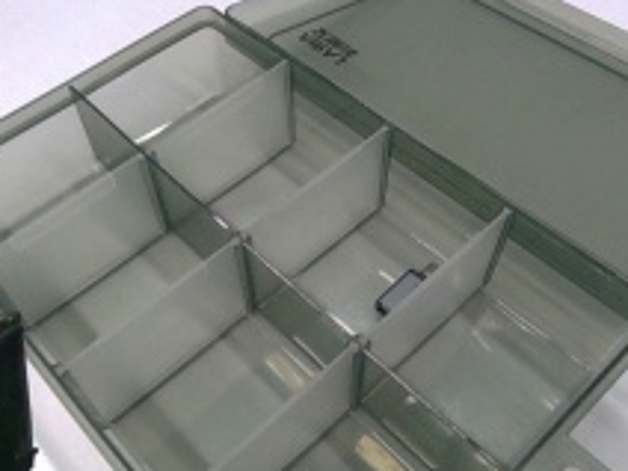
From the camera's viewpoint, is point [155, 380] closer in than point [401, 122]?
Yes
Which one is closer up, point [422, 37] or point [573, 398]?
Point [573, 398]
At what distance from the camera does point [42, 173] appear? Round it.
Roughly 24 centimeters
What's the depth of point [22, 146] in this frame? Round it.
Roughly 23 centimeters
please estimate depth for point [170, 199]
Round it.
Roughly 22 centimeters
